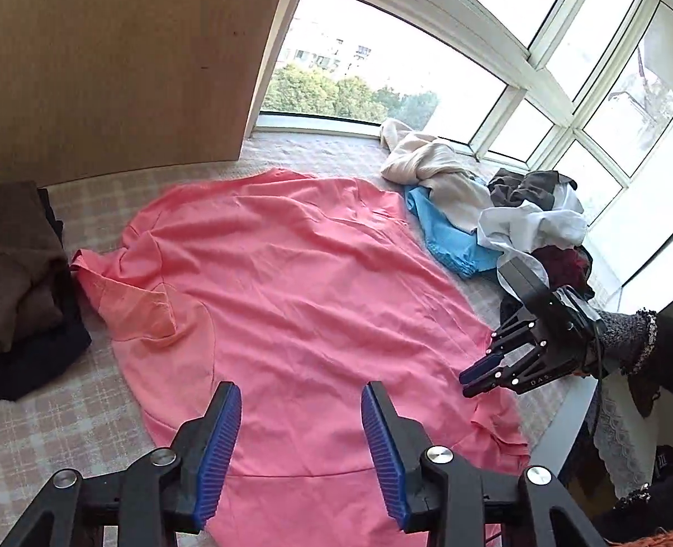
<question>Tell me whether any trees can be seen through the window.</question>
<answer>Yes, there are green trees outside the window.</answer>
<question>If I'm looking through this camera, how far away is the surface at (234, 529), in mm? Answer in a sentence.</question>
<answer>I'd say 196 mm.</answer>
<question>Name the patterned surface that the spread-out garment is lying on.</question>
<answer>A checked cloth</answer>
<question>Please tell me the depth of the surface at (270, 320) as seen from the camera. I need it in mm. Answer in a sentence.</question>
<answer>The surface at (270, 320) sits about 326 mm away.</answer>
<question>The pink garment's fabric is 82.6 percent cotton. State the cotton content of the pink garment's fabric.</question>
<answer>82.6 percent</answer>
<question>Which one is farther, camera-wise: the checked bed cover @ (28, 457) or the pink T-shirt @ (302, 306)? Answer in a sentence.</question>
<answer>That would be the pink T-shirt.</answer>
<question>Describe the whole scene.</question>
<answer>A pink garment is spread out on a checked cloth beside large windows, with a pile of white, blue and dark fabrics behind it and dark folded cloth on the left. Two black gripper fingers with blue pads reach in from the bottom edge. On the right, another black gripper device is at the edge of the garment, with an arm in a grey knitted sleeve behind it.</answer>
